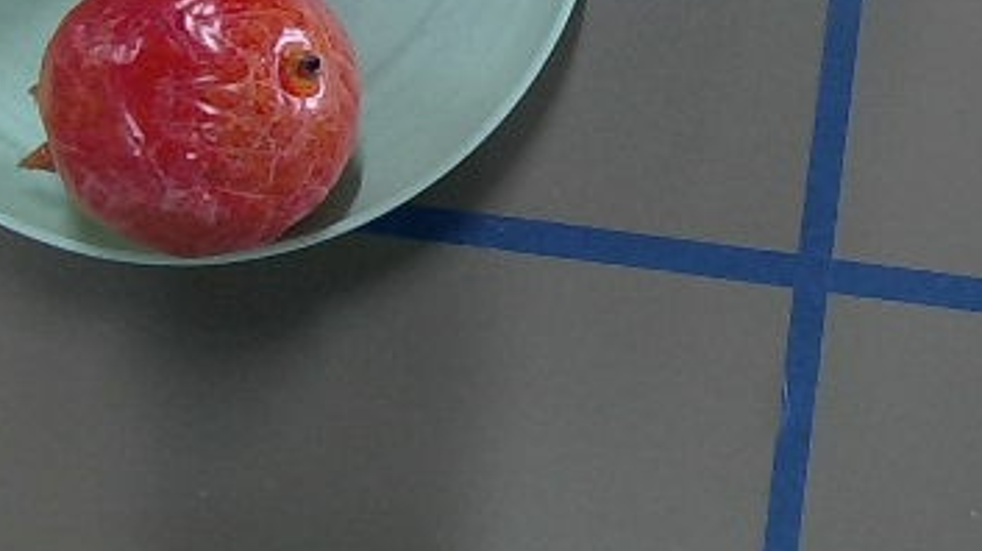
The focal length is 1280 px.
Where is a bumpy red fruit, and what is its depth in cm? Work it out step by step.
Pixel: (196, 104)
Edges: (69, 15), (333, 191)
Size in the image = sqrt((333 - 69)^2 + (191 - 15)^2) = 317 px
Physical size ≈ 7.8 cm
Depth = focal length * physical size / size in the image = 1280 * 7.8 / 317 = 31.5 cm
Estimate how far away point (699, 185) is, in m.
0.385
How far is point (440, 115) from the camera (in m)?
0.369
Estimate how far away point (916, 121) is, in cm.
38.8
